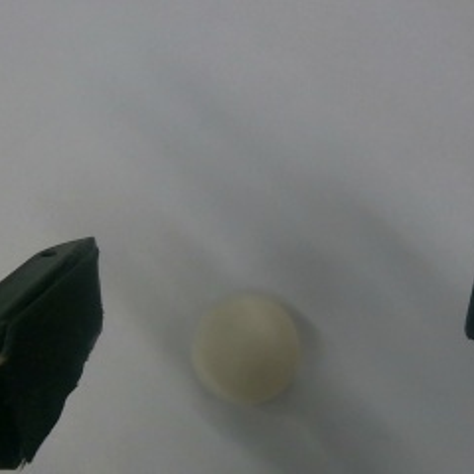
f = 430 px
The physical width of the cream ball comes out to 46mm.
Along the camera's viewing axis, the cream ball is 181mm out.
